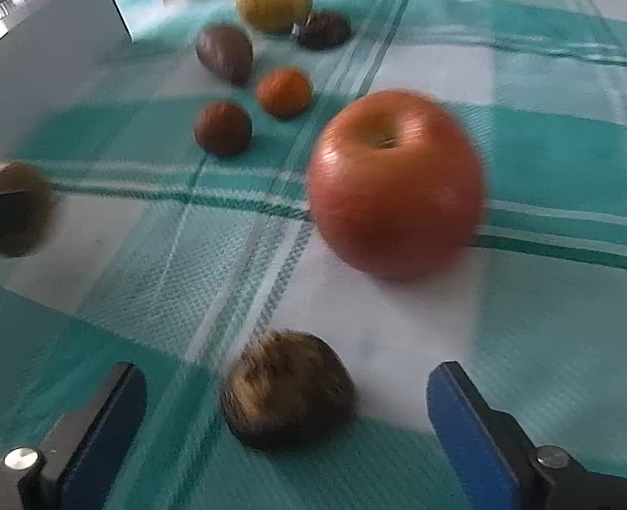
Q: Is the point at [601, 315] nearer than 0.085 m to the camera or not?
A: no
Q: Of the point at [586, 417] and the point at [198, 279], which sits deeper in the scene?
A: Probably the point at [198, 279].
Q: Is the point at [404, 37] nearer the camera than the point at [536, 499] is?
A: no
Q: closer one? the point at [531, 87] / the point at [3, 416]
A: The nearer one is the point at [3, 416].
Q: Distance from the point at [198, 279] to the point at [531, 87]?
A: 0.21 m or so.
